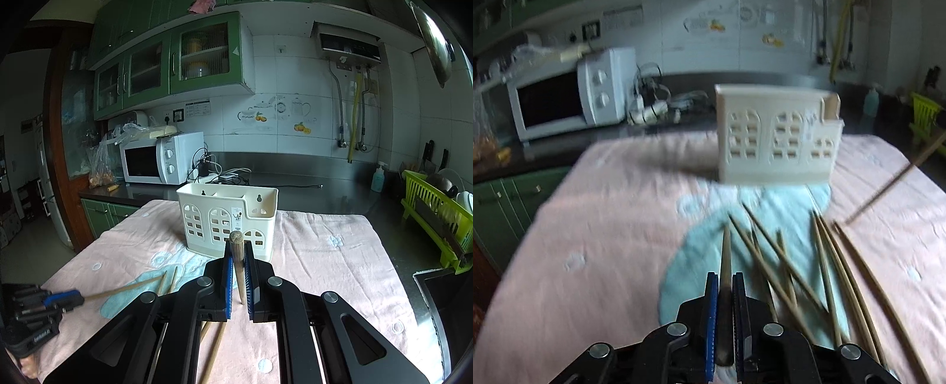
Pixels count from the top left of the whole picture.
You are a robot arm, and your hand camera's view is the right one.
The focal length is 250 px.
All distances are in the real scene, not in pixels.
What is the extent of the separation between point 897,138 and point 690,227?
836 mm

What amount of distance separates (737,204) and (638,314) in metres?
0.199

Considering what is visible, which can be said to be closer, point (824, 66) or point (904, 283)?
point (904, 283)

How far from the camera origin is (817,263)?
247mm

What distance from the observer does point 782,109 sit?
1.050 ft

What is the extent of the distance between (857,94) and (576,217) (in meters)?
1.299

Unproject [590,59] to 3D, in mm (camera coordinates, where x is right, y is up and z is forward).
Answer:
(-363, 407, 627)

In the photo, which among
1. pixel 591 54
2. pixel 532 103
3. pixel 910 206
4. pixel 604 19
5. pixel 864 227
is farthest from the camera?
pixel 604 19

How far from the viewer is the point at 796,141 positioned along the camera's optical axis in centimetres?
34.7

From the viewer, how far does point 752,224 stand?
12.10 inches

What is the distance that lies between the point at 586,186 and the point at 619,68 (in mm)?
498

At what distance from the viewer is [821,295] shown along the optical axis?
0.213 m

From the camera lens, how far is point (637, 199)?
0.360 m

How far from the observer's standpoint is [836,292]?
214mm

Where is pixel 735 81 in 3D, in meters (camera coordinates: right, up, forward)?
(0.107, 0.488, 1.033)

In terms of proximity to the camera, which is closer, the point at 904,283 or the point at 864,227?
the point at 904,283

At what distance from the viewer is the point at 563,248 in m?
0.275

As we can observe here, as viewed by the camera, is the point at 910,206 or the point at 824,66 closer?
the point at 910,206

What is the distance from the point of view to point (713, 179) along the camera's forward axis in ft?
1.322

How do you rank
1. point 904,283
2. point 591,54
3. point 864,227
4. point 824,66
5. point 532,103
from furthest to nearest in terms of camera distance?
point 824,66
point 532,103
point 591,54
point 864,227
point 904,283

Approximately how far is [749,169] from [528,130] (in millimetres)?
837

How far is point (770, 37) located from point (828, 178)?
0.866 metres

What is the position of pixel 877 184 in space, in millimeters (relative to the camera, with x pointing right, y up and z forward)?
(305, 20, 387)
